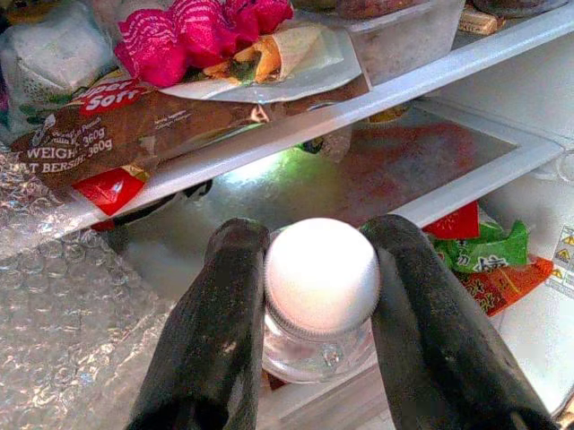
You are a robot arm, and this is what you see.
the white plate at pixel column 297, row 72 vs the white screw lid at pixel column 322, row 272 closest: The white screw lid
pixel column 342, row 242 vs the brown wrapped loaf at pixel column 134, row 134 closest: Pixel column 342, row 242
pixel column 498, row 305 vs pixel column 111, row 214 closest: Pixel column 111, row 214
pixel column 536, row 106 vs pixel column 176, row 146 closest: Pixel column 176, row 146
measured depth of pixel column 60, row 288: 0.169 metres
pixel column 4, row 219 z-depth: 0.166 metres
